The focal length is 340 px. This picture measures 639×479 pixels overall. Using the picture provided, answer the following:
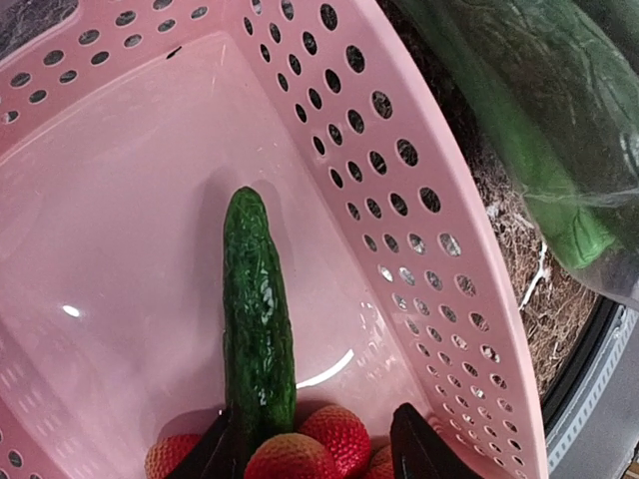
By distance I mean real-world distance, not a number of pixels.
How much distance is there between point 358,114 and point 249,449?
128mm

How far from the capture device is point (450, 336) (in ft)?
0.399

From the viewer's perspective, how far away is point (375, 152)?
0.102m

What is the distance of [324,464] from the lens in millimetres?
104

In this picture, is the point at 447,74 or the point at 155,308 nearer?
the point at 155,308

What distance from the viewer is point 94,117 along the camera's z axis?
12.1 cm

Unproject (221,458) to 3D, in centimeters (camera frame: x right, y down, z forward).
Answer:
(-2.1, 5.0, 6.6)

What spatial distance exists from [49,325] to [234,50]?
150mm

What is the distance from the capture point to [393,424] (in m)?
0.089

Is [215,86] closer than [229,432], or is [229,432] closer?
[229,432]

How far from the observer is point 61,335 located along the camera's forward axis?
120 mm

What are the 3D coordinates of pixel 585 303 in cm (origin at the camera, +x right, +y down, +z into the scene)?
(24.6, 5.6, 23.4)

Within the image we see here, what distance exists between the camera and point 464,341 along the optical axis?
0.114 meters

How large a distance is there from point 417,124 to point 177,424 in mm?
156

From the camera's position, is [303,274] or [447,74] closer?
[303,274]

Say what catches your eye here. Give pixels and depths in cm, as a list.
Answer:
- pink perforated plastic basket (399,200): 10.6 cm
- dark green knobbly toy cucumber (258,309): 11.7 cm

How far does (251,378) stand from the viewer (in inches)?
4.64

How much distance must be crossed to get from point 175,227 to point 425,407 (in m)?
0.167
